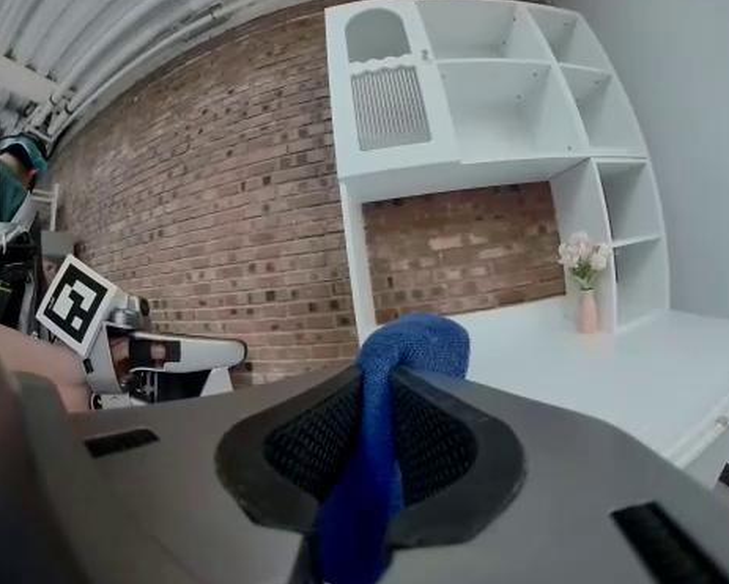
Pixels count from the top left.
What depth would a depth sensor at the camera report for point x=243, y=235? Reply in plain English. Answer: It's 93.5cm away.
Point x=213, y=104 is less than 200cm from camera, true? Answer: yes
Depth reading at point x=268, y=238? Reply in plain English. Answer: I'd say 92.0cm.
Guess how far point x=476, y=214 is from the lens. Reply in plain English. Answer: Around 79.4cm.
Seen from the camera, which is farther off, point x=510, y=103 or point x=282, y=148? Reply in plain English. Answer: My answer is point x=282, y=148.
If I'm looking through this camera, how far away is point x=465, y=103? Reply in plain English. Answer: Around 64.0cm.
